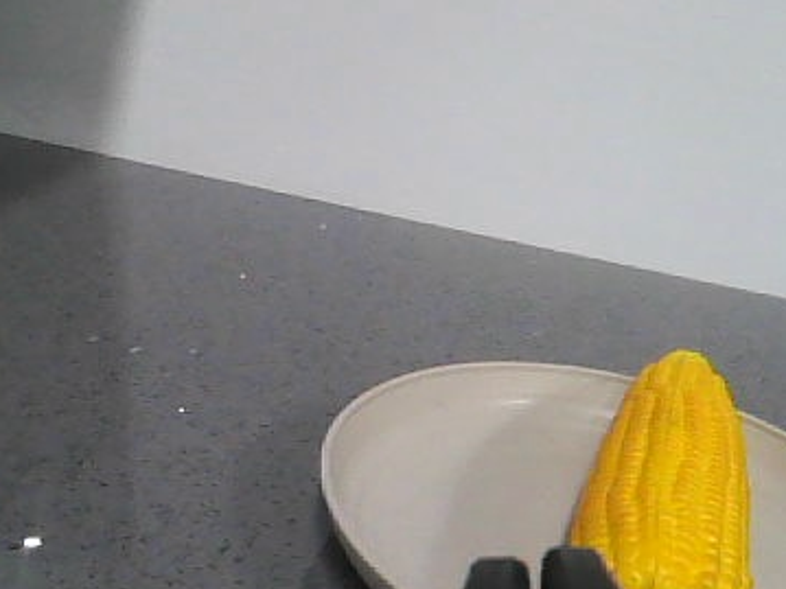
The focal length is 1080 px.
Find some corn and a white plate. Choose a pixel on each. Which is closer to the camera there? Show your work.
Corn: pixel (664, 506), depth ≈ 30.2 cm
White plate: pixel (454, 465), depth ≈ 38.2 cm
Comparison: 30.2 < 38.2
Closer to the camera: corn
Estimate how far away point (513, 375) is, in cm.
43.6
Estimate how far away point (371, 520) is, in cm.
33.8
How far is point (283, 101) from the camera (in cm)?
66.3
